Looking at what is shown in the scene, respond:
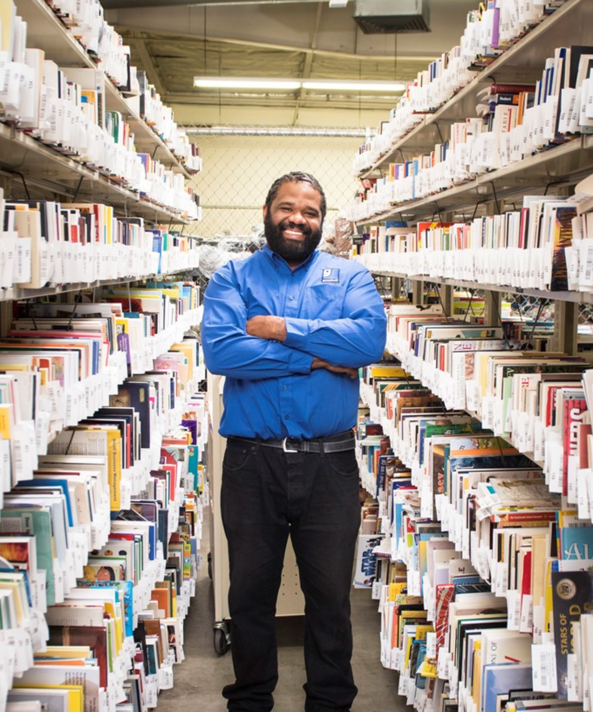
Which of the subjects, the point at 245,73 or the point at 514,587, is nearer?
the point at 514,587

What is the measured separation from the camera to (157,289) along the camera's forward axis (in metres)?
5.00

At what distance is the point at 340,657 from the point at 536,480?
3.35 feet

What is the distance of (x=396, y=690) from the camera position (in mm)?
3781

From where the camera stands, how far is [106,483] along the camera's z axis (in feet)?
9.02

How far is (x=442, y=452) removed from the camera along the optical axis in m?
3.32

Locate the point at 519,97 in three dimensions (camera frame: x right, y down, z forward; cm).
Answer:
(77, -90, 285)

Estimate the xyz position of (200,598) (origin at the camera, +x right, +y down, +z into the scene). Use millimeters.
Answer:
(-578, 1462, 4941)

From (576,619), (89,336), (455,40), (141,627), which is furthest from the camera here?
(455,40)

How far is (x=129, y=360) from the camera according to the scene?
3.49 m

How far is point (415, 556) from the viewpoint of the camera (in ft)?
11.9

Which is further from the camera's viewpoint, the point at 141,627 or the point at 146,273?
the point at 146,273

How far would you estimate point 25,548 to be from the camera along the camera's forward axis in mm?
2031

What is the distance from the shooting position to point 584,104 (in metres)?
1.99

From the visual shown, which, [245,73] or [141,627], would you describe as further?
[245,73]

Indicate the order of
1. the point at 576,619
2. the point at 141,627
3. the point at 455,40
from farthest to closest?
the point at 455,40 → the point at 141,627 → the point at 576,619

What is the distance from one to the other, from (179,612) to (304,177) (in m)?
2.36

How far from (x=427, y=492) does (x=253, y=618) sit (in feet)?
2.88

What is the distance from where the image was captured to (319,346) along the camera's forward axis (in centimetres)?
296

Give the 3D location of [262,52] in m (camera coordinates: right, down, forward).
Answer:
(-0.47, -4.24, 11.45)

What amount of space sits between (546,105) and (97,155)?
154 cm

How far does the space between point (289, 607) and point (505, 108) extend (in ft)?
8.59

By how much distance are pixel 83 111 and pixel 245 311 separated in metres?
0.92
